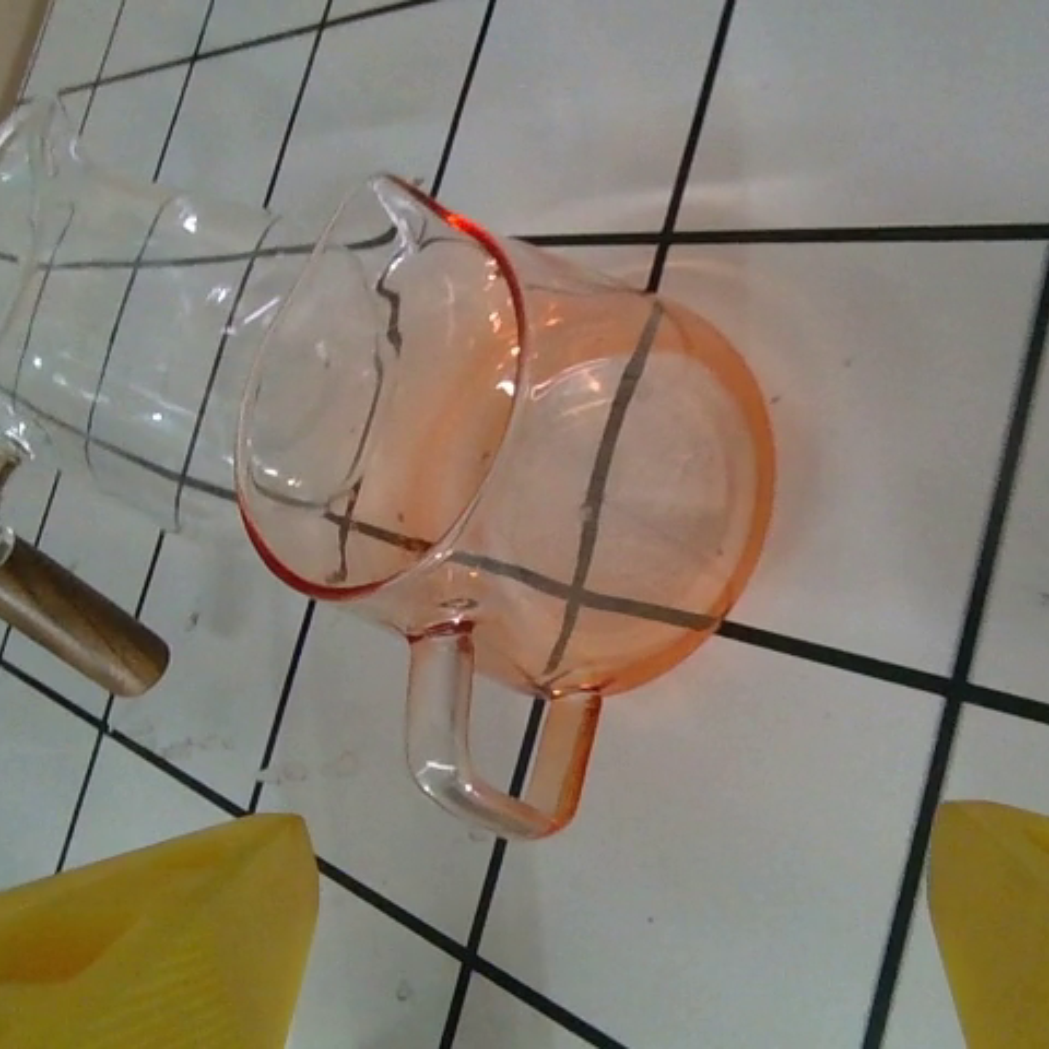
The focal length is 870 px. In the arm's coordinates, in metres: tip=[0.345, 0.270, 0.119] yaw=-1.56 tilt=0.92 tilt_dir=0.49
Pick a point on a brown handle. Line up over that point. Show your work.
Brown handle: at (33, 591)
Where the gripper would land: (881, 832)
Error right in the image ≈ -0.203 m
Error up in the image ≈ 0.066 m
Image right, in the arm's axes = (cos(yaw), sin(yaw)) = (cos(-1.56), sin(-1.56)) = (0.011, -1.000)
Image up, in the arm's axes = (-sin(yaw), cos(yaw)) = (1.000, 0.011)
Move = error right × image right + error up × image up = -0.203 × (0.011, -1.000) + 0.066 × (1.000, 0.011) = (0.064, 0.204) m
Target = tip + move = (0.345, 0.270) + (0.064, 0.204) = (0.409, 0.474) m
Length of the move = √(0.064² + 0.204²) = 0.214 m
Lined up already (within 0.02 m)? 0.214 ≥ 0.02, so no
